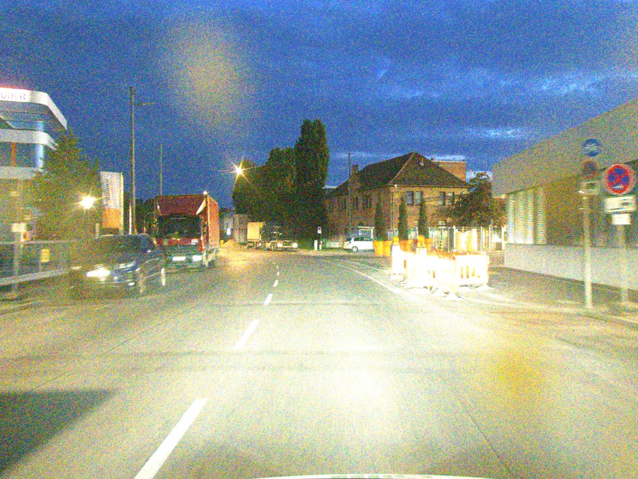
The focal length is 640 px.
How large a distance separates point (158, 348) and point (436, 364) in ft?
13.1

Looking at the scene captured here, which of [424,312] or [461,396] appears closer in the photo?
[461,396]

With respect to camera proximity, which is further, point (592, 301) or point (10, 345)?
point (592, 301)

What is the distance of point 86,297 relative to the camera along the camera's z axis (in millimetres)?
18679

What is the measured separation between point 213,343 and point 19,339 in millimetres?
3612

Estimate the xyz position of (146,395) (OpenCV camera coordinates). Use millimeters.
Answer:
(-1724, 1485, 6531)

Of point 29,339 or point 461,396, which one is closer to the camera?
point 461,396

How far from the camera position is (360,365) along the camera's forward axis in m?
7.84

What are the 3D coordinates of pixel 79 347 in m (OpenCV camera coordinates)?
(-3.54, 1.51, 9.69)

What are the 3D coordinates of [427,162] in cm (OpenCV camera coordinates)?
(1252, -850, 7401)

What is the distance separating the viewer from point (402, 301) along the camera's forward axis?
1610 centimetres

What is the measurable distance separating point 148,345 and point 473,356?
182 inches

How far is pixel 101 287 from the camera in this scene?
17.9 m

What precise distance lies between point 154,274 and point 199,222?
12.0 m

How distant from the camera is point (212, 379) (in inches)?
280

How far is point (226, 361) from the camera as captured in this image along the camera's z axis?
814 cm

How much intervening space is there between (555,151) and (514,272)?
5.39m

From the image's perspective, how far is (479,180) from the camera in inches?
2678

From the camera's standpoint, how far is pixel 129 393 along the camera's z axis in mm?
6592

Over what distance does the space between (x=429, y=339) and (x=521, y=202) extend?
2064 centimetres

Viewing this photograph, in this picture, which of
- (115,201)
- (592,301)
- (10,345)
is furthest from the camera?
(115,201)

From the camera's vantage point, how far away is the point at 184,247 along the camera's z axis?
99.4ft

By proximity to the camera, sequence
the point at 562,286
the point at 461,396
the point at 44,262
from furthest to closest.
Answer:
the point at 44,262
the point at 562,286
the point at 461,396
